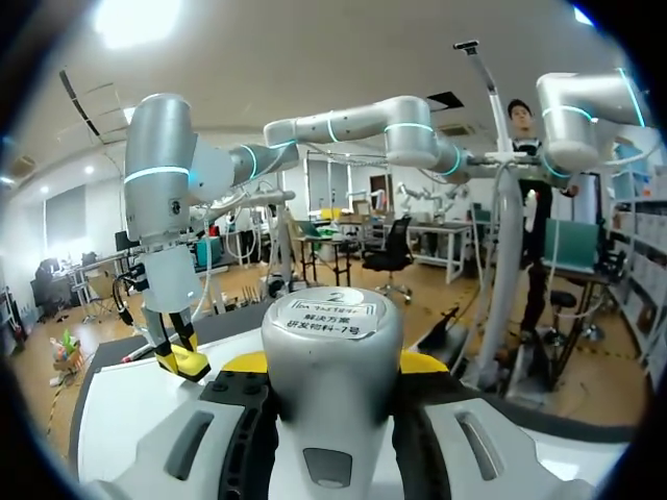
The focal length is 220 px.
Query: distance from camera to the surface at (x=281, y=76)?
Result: ~184.7 centimeters
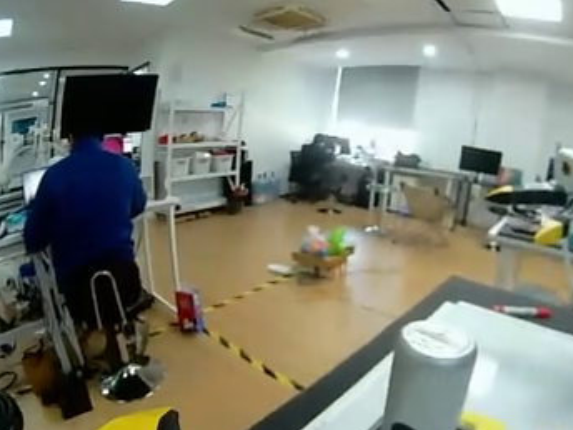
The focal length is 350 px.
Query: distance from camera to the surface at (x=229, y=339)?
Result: ~190.4 centimeters
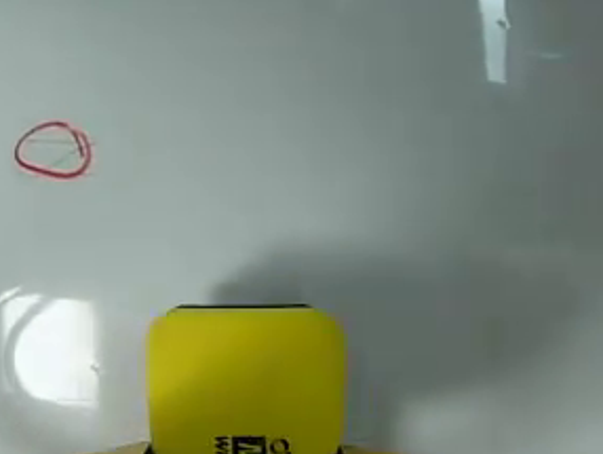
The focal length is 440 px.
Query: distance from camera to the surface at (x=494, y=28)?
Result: ~15.4 centimeters
